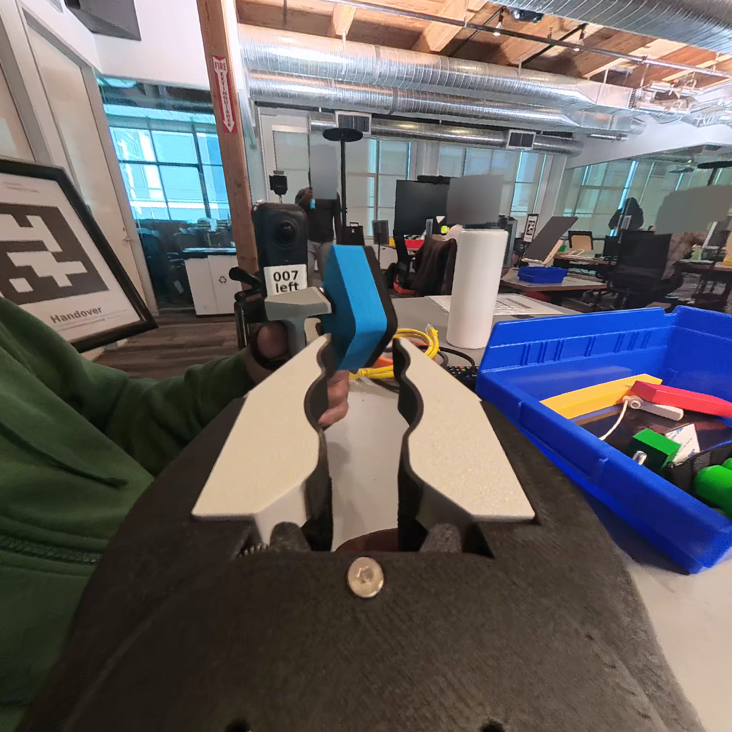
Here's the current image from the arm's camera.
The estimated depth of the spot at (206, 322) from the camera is 361 cm.
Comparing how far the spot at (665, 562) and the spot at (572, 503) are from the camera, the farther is the spot at (665, 562).
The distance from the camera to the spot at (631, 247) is 324 cm.
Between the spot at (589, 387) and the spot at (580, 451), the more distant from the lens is the spot at (589, 387).
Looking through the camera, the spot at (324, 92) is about 421 cm away.
